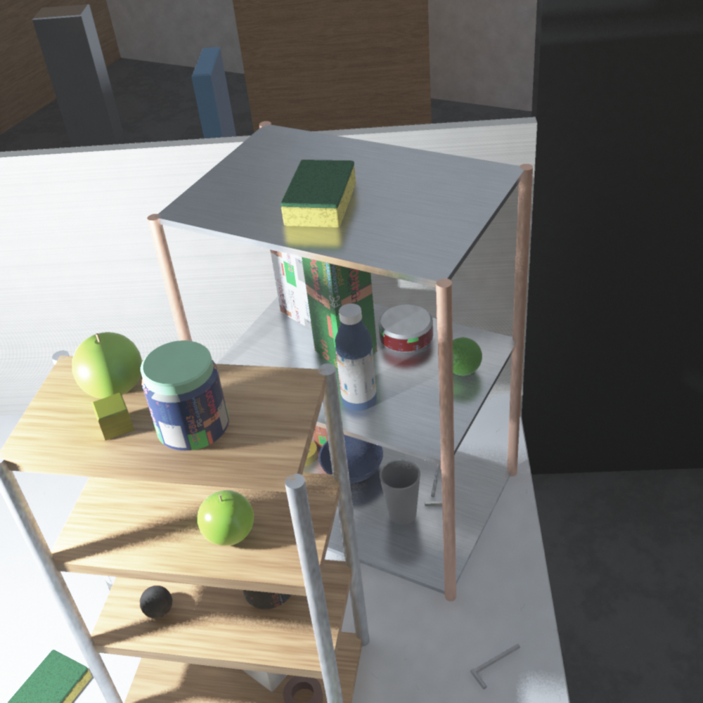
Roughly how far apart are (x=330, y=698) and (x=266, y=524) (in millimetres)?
251

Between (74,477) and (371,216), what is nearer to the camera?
(371,216)

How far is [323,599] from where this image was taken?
1012 mm

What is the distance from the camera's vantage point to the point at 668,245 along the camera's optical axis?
1965 mm

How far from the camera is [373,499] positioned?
1565 mm

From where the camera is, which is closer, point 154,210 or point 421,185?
point 421,185

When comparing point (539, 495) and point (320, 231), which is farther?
point (539, 495)

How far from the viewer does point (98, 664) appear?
1.195 meters

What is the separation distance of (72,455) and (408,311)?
0.633 m

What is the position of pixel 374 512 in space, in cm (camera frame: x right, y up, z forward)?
(3.9, -27.6, 154.2)

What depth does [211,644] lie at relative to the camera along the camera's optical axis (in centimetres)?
116.2

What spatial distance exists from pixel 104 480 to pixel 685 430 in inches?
65.42

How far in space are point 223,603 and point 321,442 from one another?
19.32 inches

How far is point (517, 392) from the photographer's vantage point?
1462mm

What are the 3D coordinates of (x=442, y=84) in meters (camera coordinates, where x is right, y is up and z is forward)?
(0.426, 1.248, 4.224)

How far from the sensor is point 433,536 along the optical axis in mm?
1494

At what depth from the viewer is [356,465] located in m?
1.625

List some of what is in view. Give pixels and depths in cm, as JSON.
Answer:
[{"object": "cube", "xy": [112, 416], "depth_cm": 94.1}, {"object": "ball", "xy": [155, 602], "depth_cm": 117.3}]
